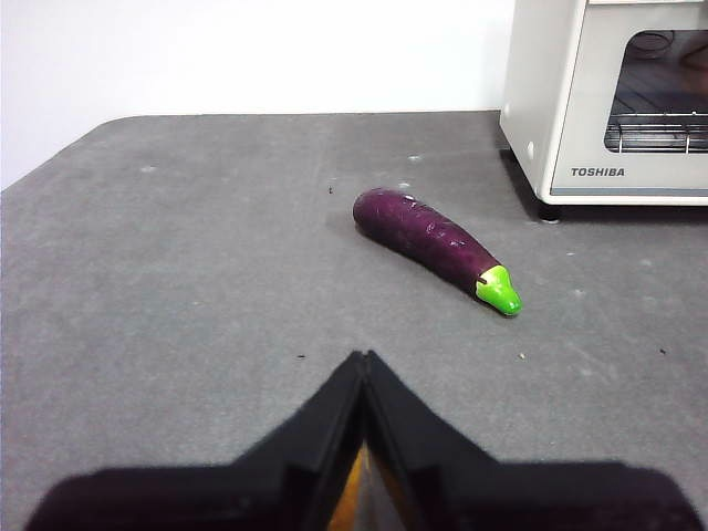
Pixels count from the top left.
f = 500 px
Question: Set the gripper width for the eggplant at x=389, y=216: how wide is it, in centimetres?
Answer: 3.6 cm

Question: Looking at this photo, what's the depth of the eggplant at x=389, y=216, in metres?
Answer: 0.390 m

